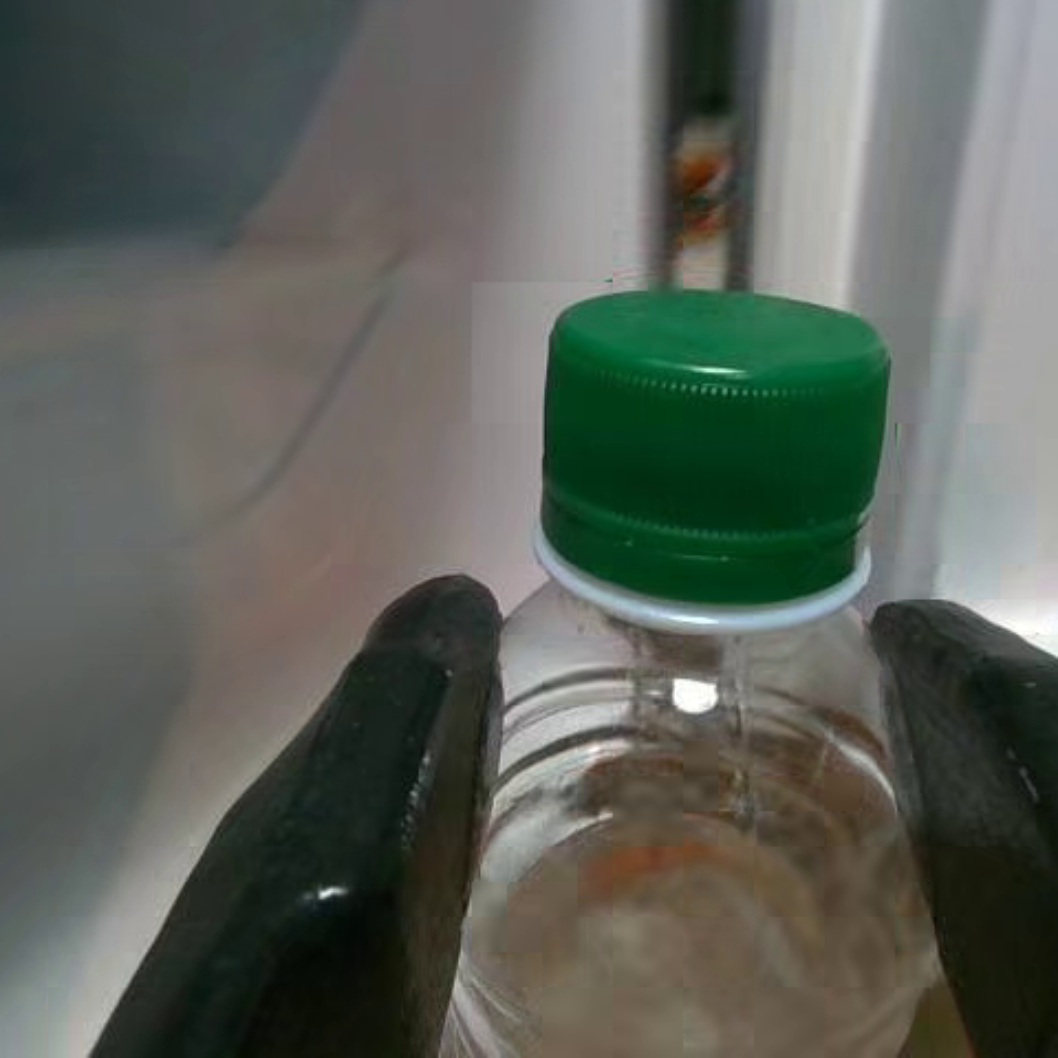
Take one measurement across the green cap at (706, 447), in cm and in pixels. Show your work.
Actual size ~ 2.8 cm
Edges: (544, 438), (880, 457)
Size in pixels = sqrt((880 - 544)**2 + (457 - 438)**2) = 337 px
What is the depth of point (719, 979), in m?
0.10
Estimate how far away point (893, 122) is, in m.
0.25
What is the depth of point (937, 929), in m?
0.09
